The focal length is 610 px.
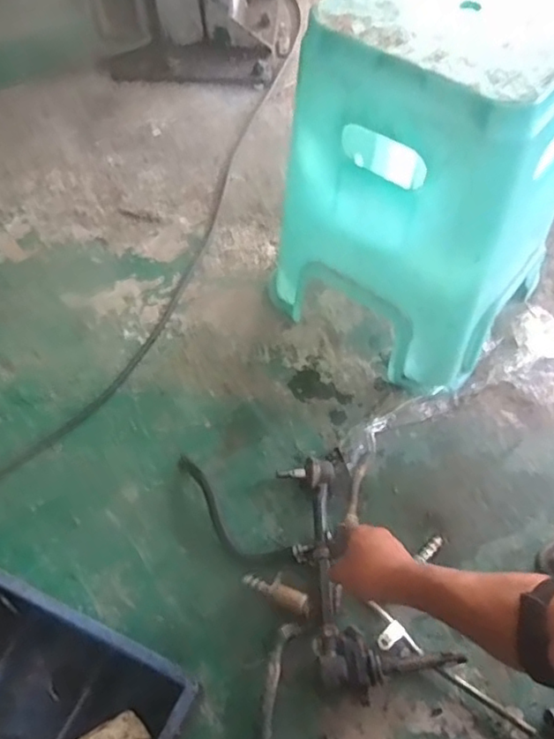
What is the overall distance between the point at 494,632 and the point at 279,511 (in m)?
0.441

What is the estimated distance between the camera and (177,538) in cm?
81.9

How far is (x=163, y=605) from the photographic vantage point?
784mm

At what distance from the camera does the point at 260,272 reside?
1.090 meters

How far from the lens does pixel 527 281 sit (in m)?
1.041

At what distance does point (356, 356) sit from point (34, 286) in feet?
1.853

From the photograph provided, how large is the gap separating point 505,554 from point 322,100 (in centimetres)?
62.5

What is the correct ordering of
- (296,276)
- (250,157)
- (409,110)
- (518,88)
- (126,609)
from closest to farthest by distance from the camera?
1. (518,88)
2. (409,110)
3. (126,609)
4. (296,276)
5. (250,157)

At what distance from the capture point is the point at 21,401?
0.931m

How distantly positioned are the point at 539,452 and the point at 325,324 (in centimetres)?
39.5

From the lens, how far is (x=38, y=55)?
1.313 metres

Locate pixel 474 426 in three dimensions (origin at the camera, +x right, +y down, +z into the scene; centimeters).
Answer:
(30.3, 8.7, 91.1)

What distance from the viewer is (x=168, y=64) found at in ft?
4.433

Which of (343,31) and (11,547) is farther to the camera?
(11,547)

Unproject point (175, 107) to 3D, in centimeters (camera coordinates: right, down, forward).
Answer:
(-21.5, -55.8, 132.8)

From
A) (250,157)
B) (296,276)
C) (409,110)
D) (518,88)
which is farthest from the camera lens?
(250,157)

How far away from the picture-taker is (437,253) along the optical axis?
0.771m

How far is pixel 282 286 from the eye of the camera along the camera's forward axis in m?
1.013

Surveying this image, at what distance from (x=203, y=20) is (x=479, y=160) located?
0.954 meters

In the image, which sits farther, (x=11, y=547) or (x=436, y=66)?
(x=11, y=547)

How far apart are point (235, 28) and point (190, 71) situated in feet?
0.452

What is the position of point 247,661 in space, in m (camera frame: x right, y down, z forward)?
(-0.036, 0.365, 0.742)

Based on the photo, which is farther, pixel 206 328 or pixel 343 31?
pixel 206 328
